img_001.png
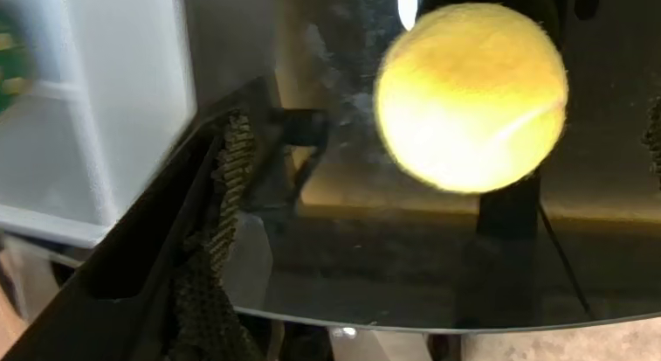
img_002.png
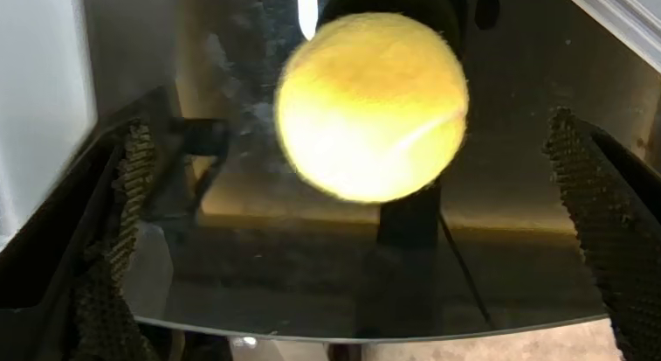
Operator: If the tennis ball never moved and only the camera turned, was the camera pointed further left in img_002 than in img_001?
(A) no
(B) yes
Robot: A
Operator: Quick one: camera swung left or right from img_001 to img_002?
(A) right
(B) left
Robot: A
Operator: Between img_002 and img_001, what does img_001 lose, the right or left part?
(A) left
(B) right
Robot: B
